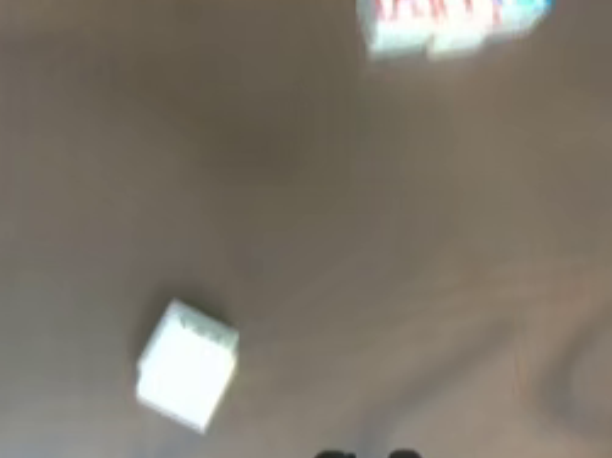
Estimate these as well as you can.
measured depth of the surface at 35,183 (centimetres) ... 35
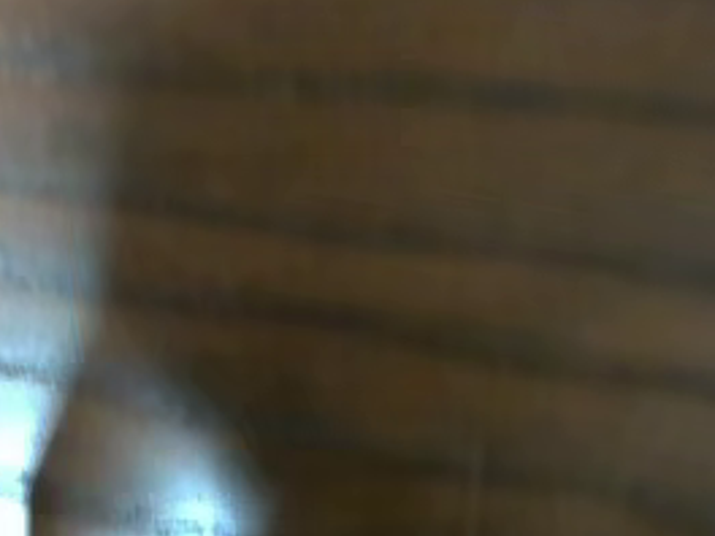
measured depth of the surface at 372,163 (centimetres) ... 9
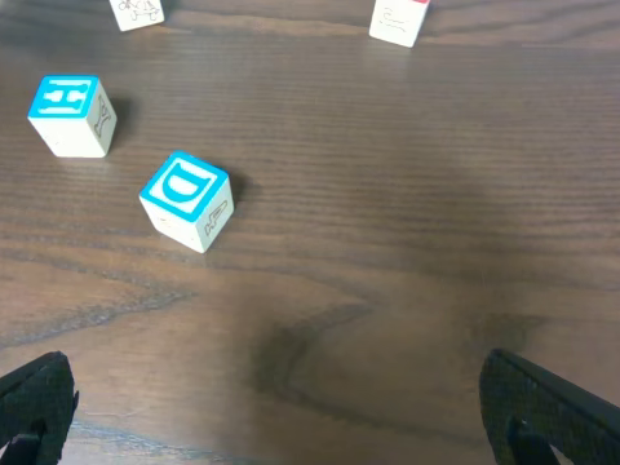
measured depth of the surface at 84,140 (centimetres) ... 20
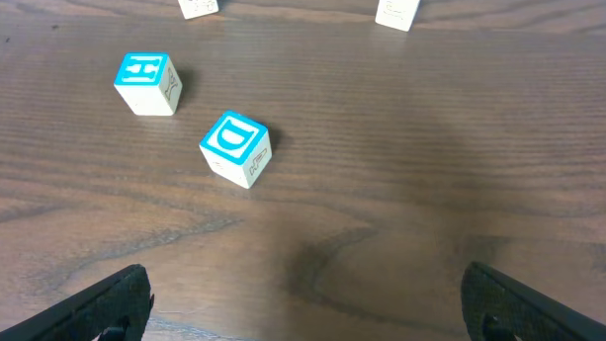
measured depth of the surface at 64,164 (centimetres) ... 21
